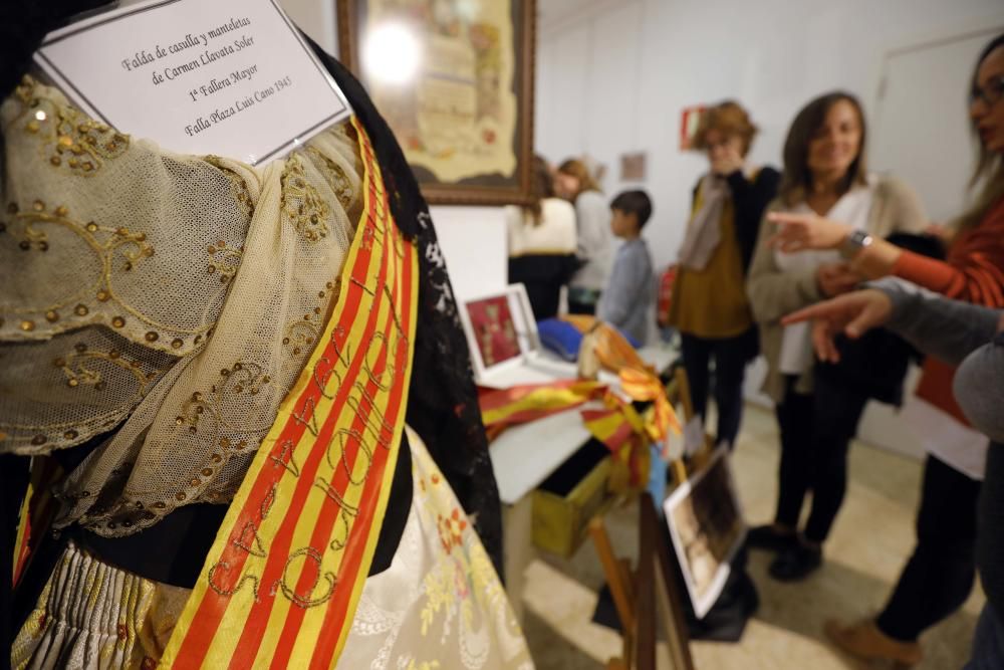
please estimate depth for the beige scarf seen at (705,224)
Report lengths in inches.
98.6 in
